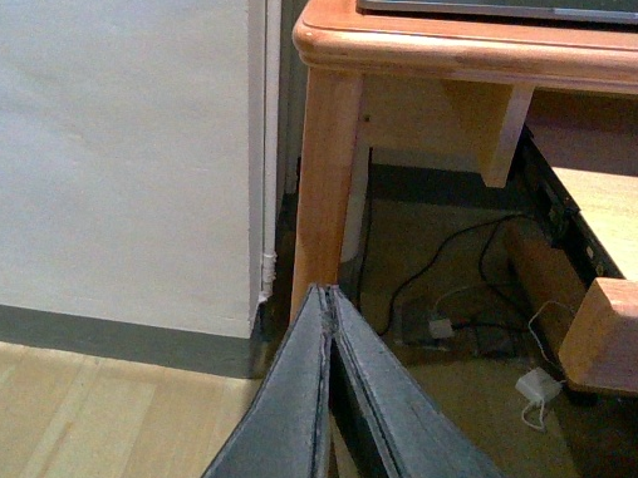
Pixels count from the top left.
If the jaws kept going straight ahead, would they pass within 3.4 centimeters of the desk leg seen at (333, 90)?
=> no
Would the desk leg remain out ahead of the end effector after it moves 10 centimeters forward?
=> yes
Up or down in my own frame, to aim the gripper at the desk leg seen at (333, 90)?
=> down
